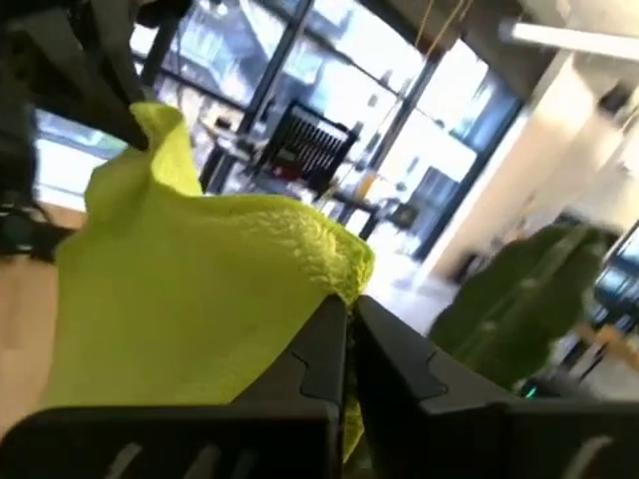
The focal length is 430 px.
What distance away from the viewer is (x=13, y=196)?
0.509 metres

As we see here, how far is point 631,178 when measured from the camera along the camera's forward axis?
14.904 ft

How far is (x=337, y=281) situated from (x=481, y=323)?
18.3cm

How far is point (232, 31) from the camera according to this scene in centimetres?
330.3

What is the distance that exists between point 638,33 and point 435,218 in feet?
7.814

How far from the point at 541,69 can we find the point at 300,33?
2.732 m

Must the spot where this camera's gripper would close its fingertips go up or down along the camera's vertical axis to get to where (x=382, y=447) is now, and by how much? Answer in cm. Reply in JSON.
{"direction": "down", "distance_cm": 1.8}

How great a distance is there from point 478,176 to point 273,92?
2.581 meters

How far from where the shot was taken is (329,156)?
2.497 m

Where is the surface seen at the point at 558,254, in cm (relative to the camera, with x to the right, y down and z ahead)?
(14.3, 0.9, 26.0)

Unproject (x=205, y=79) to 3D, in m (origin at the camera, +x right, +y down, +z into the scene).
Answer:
(-0.898, -1.265, 3.387)

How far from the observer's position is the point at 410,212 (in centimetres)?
310.5

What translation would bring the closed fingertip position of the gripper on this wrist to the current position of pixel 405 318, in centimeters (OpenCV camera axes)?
(71.9, 65.3, 357.5)

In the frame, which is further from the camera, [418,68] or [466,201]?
[466,201]

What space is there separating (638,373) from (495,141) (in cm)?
301.0

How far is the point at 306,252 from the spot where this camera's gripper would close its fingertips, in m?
0.023

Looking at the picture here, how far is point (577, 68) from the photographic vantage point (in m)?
4.600

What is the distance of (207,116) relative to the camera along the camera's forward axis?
137.79 inches

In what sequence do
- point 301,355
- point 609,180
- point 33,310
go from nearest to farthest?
point 301,355, point 33,310, point 609,180

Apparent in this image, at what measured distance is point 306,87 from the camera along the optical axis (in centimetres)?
368.5

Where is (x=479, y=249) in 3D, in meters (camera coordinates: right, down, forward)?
(1.941, 0.121, 5.272)

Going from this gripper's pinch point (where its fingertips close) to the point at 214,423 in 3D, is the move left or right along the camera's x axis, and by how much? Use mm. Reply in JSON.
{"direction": "left", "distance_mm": 17}

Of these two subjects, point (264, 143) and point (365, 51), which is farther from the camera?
point (365, 51)

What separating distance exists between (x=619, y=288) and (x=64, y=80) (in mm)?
4706

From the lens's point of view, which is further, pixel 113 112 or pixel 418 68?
pixel 418 68

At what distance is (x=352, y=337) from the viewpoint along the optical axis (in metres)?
0.092

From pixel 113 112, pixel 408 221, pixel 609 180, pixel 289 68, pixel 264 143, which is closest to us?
pixel 113 112
